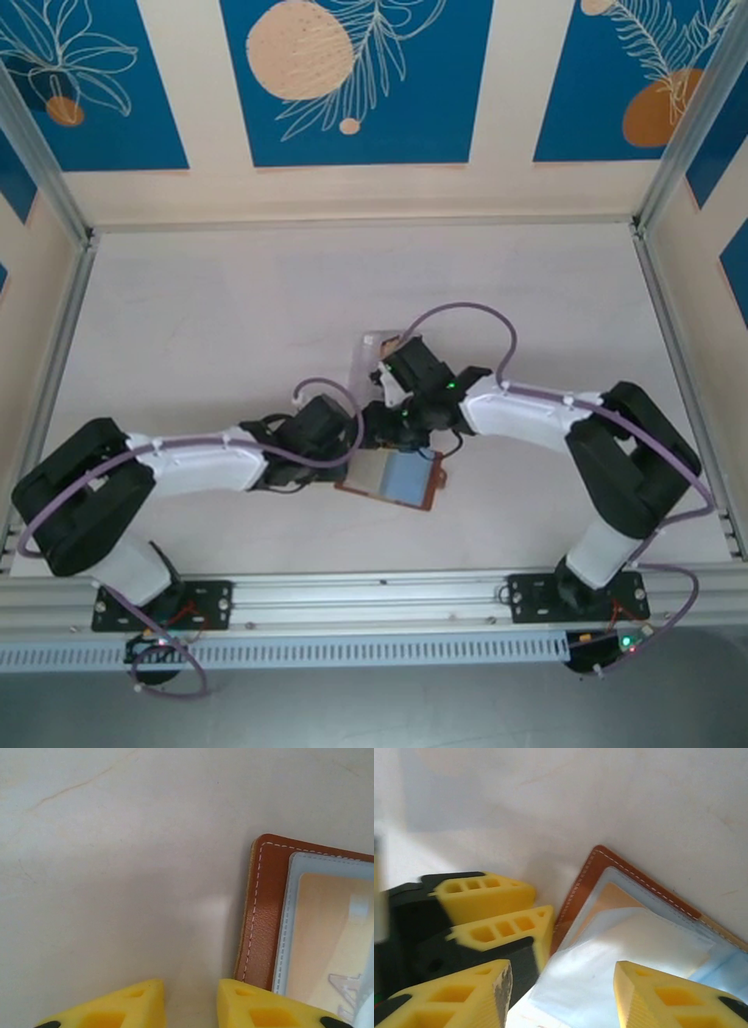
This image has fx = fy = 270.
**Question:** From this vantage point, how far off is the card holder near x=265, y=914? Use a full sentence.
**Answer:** The photo places the card holder near x=265, y=914 at a depth of 3.5 in.

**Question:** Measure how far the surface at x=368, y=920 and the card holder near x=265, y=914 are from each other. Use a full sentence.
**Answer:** The distance separating the surface at x=368, y=920 and the card holder near x=265, y=914 is roughly 1.6 in.

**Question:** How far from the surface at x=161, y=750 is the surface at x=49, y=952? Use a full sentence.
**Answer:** The surface at x=49, y=952 and the surface at x=161, y=750 are 2.8 in apart.

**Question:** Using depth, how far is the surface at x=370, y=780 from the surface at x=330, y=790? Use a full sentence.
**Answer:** The segment joining the surface at x=370, y=780 and the surface at x=330, y=790 has a length of 0.7 in.

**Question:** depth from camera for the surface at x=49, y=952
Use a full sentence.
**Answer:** In this image, the depth of the surface at x=49, y=952 is roughly 3.1 in.

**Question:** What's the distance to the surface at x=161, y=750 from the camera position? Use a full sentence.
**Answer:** The camera sees the surface at x=161, y=750 at a depth of 3.3 in.

